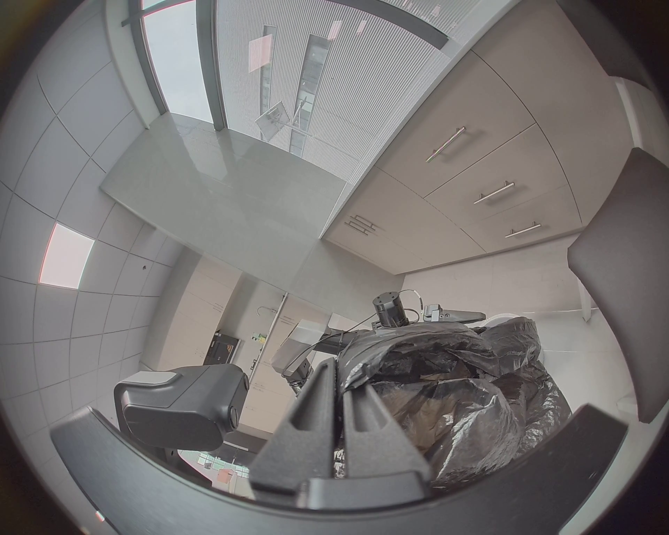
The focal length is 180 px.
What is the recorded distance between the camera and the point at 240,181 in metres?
1.18

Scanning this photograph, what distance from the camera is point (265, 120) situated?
106.2 cm

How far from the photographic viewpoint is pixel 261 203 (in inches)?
47.43

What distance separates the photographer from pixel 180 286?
2323 mm

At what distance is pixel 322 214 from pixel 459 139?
1073 mm

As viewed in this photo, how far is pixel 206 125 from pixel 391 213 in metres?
1.78

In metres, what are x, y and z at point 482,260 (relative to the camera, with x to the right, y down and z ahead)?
(0.810, -0.039, 0.818)

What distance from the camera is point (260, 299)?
2832 mm

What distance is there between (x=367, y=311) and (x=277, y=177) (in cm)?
123.3

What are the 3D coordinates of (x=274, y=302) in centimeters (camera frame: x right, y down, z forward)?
(-99.6, 57.2, 287.2)

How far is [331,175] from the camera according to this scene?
4.654 feet

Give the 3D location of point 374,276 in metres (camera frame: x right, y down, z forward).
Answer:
(0.308, 0.069, 1.386)

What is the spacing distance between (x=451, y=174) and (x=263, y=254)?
1.11 meters

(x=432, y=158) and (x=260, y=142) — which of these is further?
(x=260, y=142)

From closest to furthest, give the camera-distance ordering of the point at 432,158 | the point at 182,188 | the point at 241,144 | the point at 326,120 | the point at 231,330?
the point at 432,158 < the point at 326,120 < the point at 182,188 < the point at 241,144 < the point at 231,330

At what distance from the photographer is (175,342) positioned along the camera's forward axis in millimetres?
2055

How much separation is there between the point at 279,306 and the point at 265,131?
2.43 metres

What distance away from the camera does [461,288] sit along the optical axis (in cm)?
88.9

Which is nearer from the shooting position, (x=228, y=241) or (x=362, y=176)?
(x=362, y=176)

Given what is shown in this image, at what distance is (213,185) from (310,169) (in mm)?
766

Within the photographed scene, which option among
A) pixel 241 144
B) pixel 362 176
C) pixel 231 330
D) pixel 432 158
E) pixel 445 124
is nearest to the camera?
pixel 445 124

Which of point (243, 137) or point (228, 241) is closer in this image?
point (228, 241)

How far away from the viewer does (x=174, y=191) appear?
1005 millimetres
